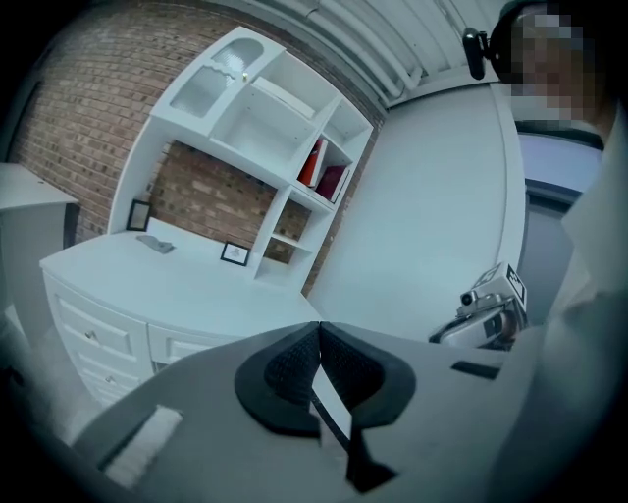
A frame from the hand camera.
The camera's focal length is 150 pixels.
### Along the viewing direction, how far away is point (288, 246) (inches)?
about 42.2 in

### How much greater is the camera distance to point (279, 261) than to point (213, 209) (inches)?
about 12.0 in

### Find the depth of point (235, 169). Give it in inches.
about 29.8 in

